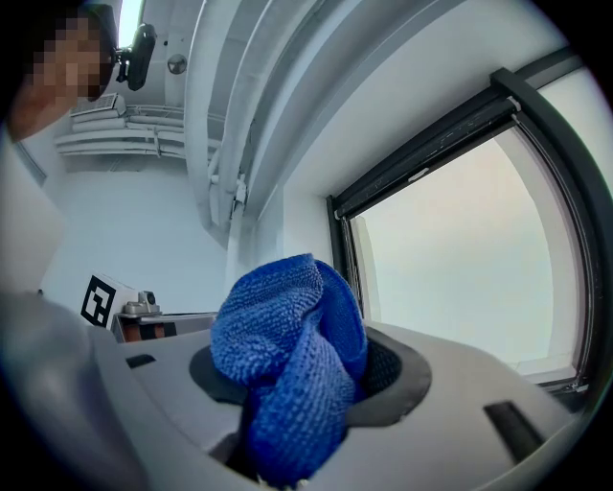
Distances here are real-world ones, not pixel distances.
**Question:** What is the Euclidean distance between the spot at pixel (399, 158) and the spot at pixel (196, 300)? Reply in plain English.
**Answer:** The distance is about 73.4 in.

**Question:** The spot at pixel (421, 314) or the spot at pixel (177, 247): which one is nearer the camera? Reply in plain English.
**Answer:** Should be the spot at pixel (421, 314).

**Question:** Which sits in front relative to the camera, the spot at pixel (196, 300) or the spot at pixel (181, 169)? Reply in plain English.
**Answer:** That's the spot at pixel (196, 300).

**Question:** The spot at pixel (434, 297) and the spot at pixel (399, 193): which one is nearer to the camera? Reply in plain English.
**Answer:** The spot at pixel (434, 297) is closer.

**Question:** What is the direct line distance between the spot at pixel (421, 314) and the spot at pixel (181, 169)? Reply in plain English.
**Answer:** Roughly 101.8 in.

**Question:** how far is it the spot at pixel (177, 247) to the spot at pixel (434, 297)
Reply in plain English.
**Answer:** I get 78.0 in.

